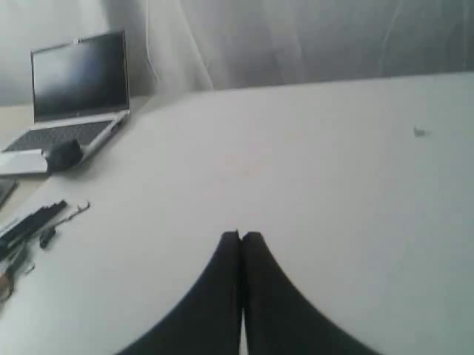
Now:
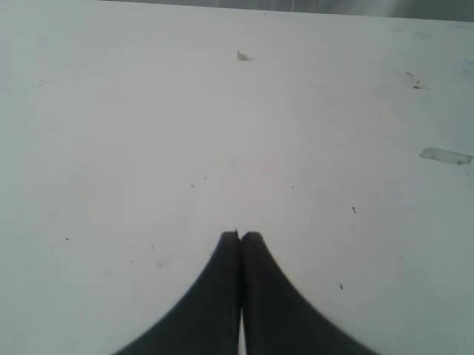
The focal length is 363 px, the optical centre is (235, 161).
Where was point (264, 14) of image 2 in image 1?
[439, 76]
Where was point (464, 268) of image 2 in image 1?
out of view
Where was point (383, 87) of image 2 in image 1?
out of view
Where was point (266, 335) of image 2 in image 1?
on the gripper
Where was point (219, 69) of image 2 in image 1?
[398, 148]
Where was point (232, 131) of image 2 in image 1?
[421, 220]
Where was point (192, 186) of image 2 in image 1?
[388, 280]
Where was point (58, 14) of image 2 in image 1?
[248, 102]
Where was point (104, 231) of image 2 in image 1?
hidden
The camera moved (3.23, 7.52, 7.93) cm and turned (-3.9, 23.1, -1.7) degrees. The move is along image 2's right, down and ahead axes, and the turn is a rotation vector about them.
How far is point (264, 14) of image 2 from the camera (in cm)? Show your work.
In image 1: (439, 76)
Lens distortion: small
Without the rotation = (439, 76) rotated by (3.9, -23.1, 1.7) degrees = (279, 65)
Disparity in y = 65 - 14 = 51 px
Pixels from centre = 65 - 161 = -96 px
Depth = (focal length · move down - pixels from centre · move ahead) / disparity = (363 · 7.52 - (-96) · 7.93) / 51 = (2729.76 - (-761.28)) / 51 = 3491.04 / 51 = 68.5 cm
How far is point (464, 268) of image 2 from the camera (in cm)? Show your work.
In image 1: out of view, so can't triangulate
Depth ≈ 28.5 cm
